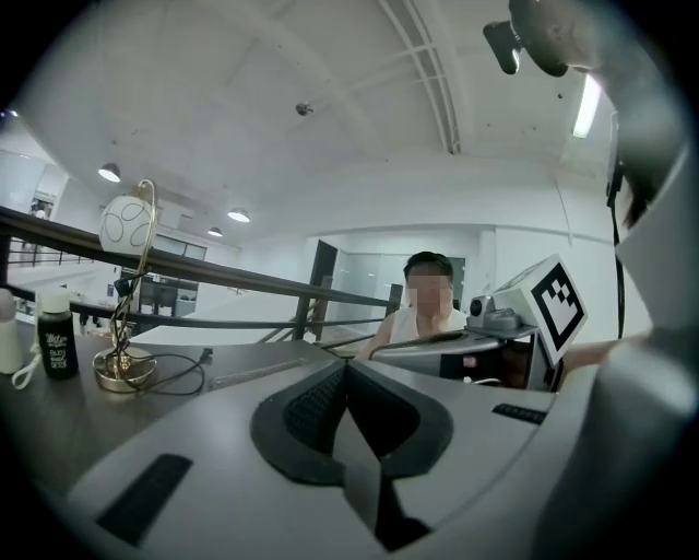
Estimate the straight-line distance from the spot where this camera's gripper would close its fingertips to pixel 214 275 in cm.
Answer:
65.0

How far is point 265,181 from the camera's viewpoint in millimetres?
3243

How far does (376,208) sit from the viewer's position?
254.8cm

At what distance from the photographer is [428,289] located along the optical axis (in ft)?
1.93

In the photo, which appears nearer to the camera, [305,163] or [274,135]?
[274,135]

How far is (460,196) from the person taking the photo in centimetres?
184.1

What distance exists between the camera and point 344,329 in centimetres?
418.0

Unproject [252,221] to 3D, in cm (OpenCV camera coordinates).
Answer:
(-301.5, -190.5, 472.0)

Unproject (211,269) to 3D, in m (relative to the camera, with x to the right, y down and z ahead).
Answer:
(-0.498, -0.041, 0.507)

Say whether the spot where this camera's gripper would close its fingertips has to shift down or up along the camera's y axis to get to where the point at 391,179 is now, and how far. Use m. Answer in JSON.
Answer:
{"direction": "up", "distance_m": 1.738}

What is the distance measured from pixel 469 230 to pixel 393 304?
4.788 ft

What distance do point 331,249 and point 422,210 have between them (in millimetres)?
3006

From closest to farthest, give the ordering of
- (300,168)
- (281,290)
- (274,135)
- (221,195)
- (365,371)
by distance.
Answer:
(365,371)
(281,290)
(274,135)
(300,168)
(221,195)

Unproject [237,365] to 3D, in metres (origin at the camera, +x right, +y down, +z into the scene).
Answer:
(-0.305, 0.239, 0.381)

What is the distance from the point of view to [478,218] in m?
1.68

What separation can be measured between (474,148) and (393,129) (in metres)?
1.25

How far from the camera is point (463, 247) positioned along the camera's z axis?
3.10 metres

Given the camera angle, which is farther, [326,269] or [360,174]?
[326,269]

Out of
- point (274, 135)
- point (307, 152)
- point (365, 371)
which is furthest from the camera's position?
point (307, 152)

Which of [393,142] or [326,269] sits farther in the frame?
[326,269]

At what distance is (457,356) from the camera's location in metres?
0.09

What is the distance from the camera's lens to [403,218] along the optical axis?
7.439 ft

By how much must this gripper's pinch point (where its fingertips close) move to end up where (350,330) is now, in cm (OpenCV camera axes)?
(7.8, 123.8, 401.2)

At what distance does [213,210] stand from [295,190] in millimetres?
3029

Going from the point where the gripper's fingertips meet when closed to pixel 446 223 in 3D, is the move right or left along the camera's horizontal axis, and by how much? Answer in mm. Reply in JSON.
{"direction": "right", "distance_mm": 1303}

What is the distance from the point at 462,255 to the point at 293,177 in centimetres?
407.2

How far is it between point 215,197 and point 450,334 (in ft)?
18.50
